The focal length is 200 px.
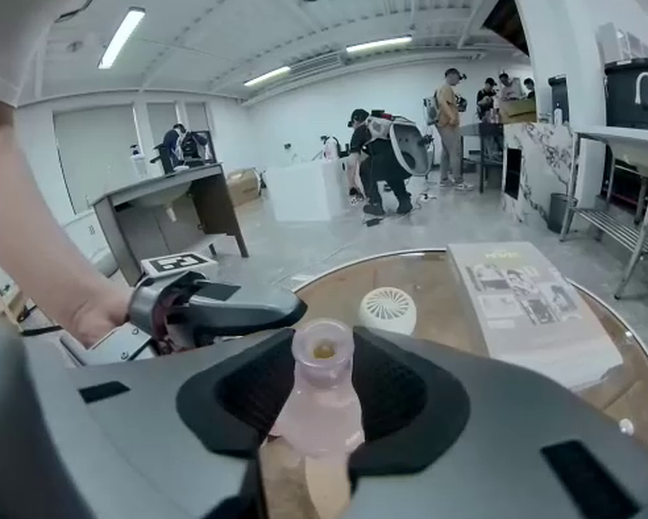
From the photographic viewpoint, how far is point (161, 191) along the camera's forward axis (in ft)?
3.039

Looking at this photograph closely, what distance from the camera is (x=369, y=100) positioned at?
140.07 inches

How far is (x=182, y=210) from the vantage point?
50.67 inches

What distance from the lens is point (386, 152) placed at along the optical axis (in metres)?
1.487

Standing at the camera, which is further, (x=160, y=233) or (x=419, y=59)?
(x=419, y=59)

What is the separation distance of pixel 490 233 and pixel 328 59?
4.423m

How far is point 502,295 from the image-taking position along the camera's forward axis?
0.198 meters

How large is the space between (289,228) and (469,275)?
6.484ft

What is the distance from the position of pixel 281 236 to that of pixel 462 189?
2314 mm

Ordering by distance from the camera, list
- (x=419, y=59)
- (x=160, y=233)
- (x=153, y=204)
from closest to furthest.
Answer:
(x=153, y=204) < (x=160, y=233) < (x=419, y=59)

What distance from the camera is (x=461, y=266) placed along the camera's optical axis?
264 millimetres

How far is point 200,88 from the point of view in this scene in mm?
3022

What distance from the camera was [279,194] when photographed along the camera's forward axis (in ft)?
6.517

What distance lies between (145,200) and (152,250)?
1.177 feet

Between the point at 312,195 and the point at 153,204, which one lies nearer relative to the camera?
the point at 153,204

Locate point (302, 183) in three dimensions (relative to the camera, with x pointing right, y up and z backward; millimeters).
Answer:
(-218, 743, -1848)

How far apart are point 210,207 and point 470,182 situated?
10.467ft

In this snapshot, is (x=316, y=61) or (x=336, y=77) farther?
(x=336, y=77)

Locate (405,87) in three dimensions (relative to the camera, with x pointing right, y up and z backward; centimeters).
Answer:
(182.9, 375.8, -321.6)

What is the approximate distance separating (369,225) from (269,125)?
14.703ft

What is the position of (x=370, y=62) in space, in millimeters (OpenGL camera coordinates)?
(1014, 4164, -2936)

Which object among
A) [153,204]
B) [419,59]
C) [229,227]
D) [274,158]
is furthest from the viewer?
[274,158]

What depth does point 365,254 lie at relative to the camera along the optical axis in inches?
51.83
